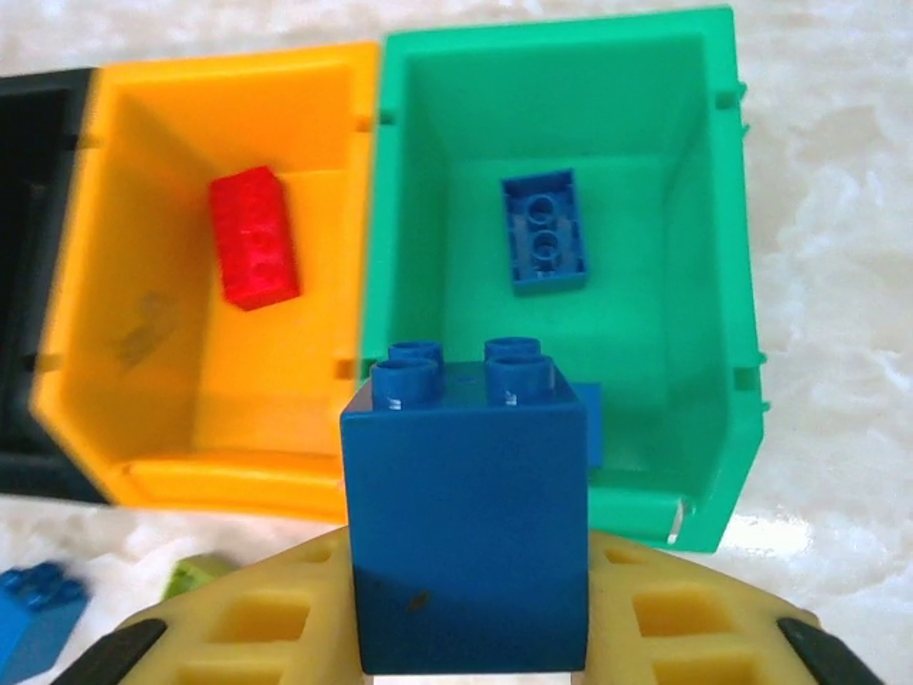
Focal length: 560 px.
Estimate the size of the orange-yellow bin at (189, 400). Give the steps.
True span ≈ 18.0 cm
Edge pixels: (185, 507), (219, 58)
Span in pixels = √((219 - 185)² + (507 - 58)²) = 450 px
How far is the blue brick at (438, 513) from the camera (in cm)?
7.1
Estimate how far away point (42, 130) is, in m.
0.258
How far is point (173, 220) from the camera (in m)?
0.254
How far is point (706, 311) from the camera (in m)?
0.179
